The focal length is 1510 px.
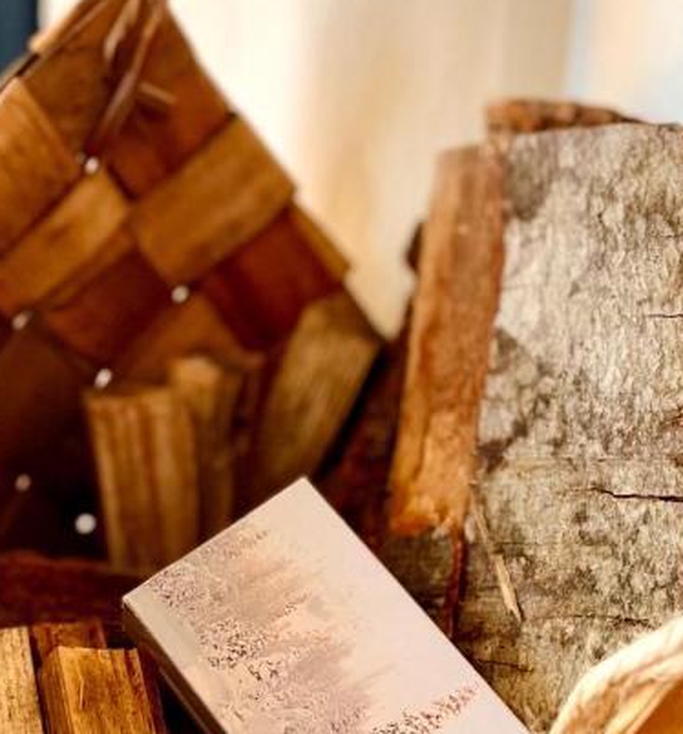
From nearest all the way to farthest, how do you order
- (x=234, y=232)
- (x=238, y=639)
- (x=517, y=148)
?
1. (x=238, y=639)
2. (x=517, y=148)
3. (x=234, y=232)

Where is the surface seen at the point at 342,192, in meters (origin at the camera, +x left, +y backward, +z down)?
(0.00, -0.79, -0.09)

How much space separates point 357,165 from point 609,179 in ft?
0.75

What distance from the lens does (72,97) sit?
0.66 m

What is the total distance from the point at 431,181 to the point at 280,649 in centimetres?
32

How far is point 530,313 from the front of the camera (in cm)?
58

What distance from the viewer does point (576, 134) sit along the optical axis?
59 centimetres

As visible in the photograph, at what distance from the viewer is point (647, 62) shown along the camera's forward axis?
71 centimetres

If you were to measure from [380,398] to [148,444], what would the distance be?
0.11m

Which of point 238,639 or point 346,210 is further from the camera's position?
point 346,210

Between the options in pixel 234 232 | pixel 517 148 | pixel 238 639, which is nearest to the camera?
pixel 238 639

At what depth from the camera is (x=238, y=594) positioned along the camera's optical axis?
0.50m

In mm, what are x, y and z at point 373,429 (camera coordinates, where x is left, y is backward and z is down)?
(-14, -662, 28)

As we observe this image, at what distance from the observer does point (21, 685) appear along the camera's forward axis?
485 millimetres

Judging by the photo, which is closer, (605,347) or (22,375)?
(605,347)

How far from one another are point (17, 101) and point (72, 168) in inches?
1.7

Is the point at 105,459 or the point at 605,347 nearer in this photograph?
the point at 605,347

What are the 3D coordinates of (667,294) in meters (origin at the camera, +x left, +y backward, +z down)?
(-0.12, -0.55, -0.03)

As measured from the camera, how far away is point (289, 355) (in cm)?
70

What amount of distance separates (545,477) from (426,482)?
0.05 m

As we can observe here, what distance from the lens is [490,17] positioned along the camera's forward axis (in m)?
0.75

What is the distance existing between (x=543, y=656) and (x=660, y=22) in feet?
1.06

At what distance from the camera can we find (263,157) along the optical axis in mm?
715
